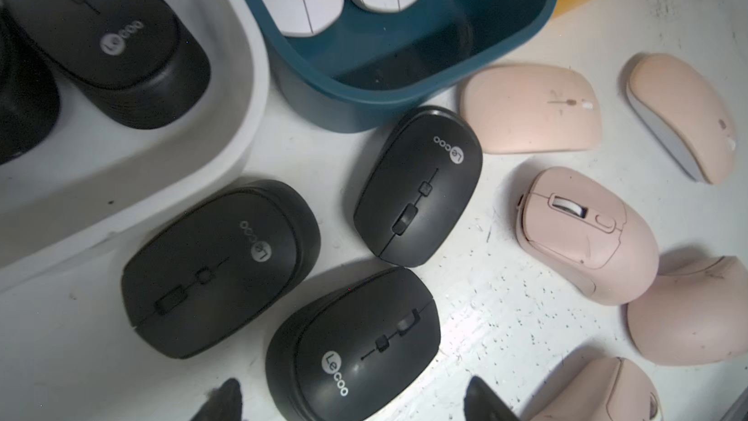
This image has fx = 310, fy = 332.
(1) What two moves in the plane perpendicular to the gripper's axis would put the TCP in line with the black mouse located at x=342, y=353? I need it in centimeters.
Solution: left by 0.5 centimeters; down by 3.4 centimeters
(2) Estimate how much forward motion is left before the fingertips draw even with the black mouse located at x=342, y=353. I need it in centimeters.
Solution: approx. 4.2 centimeters
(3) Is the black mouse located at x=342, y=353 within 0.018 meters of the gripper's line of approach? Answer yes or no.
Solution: no
